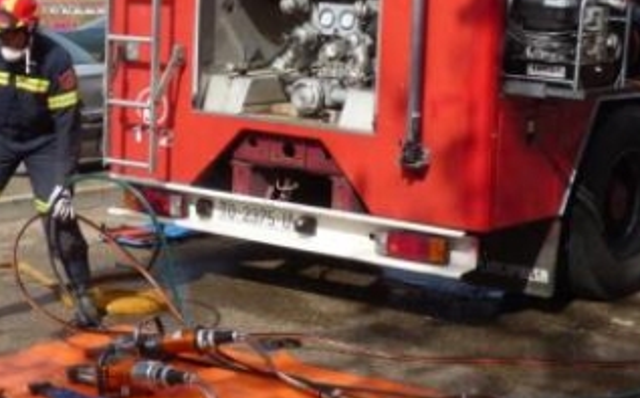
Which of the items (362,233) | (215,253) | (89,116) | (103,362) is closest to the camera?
(103,362)

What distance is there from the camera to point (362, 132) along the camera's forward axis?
744cm

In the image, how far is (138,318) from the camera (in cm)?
784

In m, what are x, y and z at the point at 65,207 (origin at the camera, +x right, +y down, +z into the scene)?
(-1.25, 0.04, 7.49)

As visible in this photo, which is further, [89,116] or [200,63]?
[89,116]

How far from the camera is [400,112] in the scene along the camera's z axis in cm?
728

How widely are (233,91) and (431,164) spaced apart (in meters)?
1.36

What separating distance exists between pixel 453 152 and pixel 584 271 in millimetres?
1270

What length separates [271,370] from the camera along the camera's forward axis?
21.6ft

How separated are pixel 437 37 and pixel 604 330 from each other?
1.81m

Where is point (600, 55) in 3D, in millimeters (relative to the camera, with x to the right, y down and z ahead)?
(1325, -679, 7333)

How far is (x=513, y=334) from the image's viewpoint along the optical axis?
7.71 metres

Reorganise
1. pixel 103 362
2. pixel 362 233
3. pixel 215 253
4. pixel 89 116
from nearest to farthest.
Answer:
pixel 103 362 → pixel 362 233 → pixel 215 253 → pixel 89 116

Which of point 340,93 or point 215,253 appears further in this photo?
point 215,253

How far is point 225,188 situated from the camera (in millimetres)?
8150

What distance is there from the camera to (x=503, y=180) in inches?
282

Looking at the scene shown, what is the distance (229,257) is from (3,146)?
2121mm

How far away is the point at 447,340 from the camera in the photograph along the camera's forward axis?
7559 millimetres

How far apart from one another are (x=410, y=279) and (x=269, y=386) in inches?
92.7

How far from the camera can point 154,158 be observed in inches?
322

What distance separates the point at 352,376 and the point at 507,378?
0.69m

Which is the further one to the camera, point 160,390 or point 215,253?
point 215,253

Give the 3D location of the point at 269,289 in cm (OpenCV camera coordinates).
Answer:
(-28, 50, 854)
